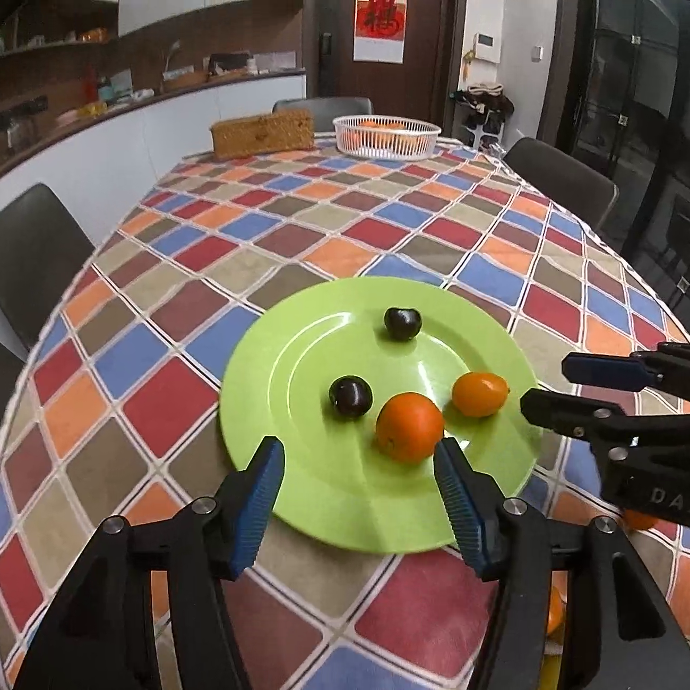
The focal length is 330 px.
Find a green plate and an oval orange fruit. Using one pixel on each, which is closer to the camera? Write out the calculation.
Green plate: at (320, 503), depth ~ 16.3 cm
Oval orange fruit: at (479, 393), depth ~ 19.8 cm
Comparison: 16.3 < 19.8
Closer: green plate
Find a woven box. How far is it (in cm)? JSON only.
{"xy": [263, 134], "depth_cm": 62.0}
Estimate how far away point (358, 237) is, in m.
0.37
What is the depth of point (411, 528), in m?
0.15
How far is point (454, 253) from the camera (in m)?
0.36
